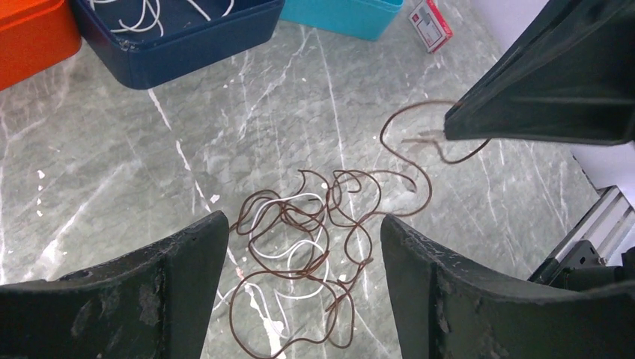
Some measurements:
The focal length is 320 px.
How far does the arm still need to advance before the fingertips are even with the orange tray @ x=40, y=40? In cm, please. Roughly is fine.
16 centimeters.

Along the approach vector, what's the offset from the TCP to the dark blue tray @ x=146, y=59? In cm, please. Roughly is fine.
16 centimeters.

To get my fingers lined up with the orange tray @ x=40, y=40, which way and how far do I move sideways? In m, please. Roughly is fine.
Left by 0.21 meters.

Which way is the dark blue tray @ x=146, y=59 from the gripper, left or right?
Left.

